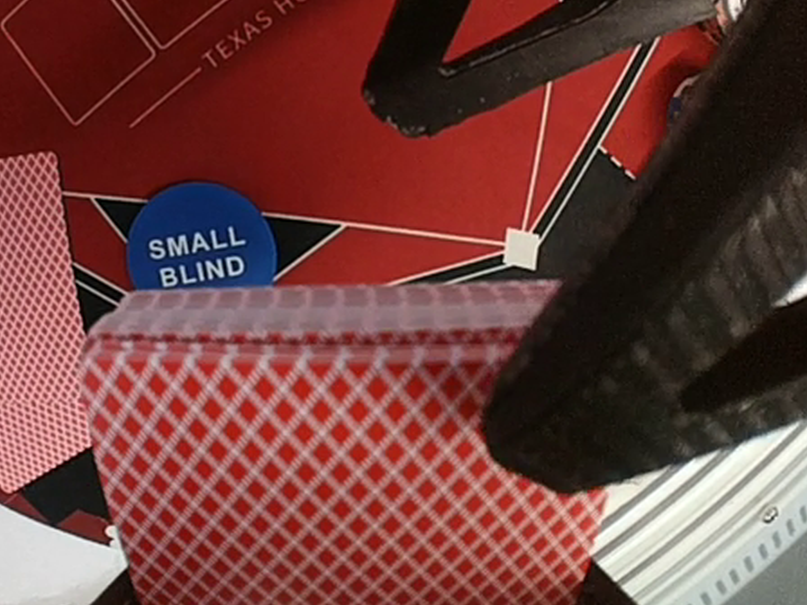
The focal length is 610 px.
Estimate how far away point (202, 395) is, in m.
0.062
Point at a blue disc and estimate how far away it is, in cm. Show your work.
Location: (200, 236)
Edges: (130, 235), (272, 235)
Apparent size = 272 - 130 = 142 px
Physical size ~ 4.6 cm
Depth = focal length * physical size / apparent size = 610 * 4.6 / 142 = 19.8 cm
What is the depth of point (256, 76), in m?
0.180
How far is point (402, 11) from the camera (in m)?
0.101
